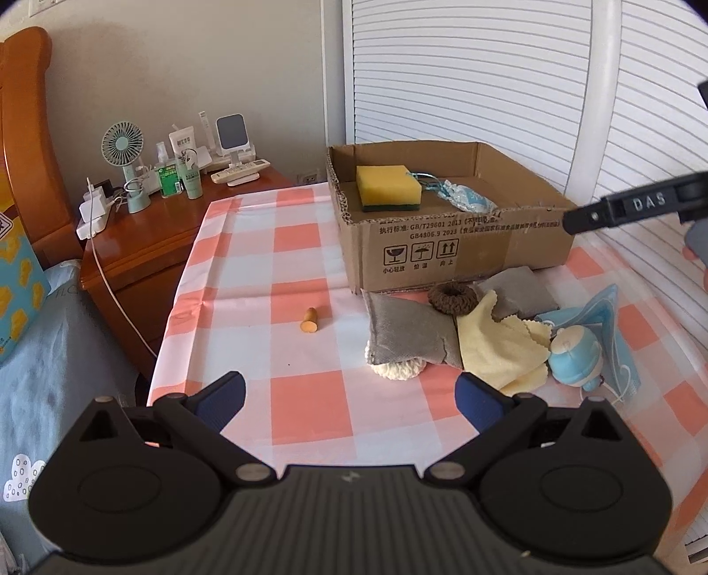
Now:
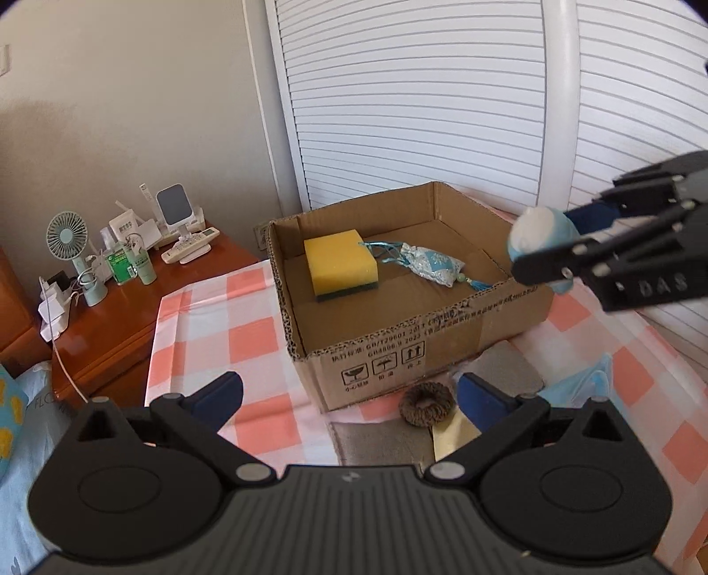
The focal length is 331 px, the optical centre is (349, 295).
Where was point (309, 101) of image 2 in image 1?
[371, 64]
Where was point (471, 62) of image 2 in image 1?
[525, 49]
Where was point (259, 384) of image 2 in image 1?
[300, 269]
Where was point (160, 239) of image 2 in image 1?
[210, 164]
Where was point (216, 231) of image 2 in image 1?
[266, 162]
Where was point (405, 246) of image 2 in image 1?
[447, 182]
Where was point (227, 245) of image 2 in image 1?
[274, 178]
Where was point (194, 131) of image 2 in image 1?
[257, 74]
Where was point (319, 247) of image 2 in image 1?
[370, 171]
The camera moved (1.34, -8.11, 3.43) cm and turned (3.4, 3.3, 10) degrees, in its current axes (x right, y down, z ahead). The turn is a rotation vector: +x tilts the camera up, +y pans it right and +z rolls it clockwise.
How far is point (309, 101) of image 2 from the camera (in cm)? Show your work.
Match in image 1: (371, 64)
Lens distortion: too large to triangulate
Estimated depth: about 75.6 cm
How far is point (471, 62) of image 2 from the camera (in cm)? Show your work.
Match in image 1: (525, 49)
Lens distortion: too large to triangulate
Estimated depth: about 40.8 cm
